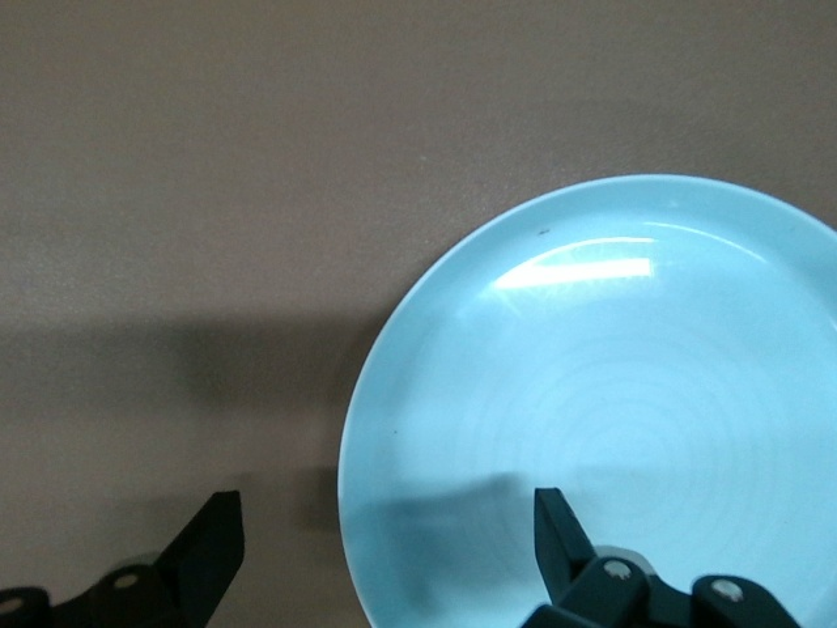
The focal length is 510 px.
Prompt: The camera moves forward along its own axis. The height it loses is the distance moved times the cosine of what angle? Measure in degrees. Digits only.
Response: 2

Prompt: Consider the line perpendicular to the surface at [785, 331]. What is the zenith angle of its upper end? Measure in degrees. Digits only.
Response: 10

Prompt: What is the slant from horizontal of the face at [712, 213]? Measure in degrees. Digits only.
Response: 51

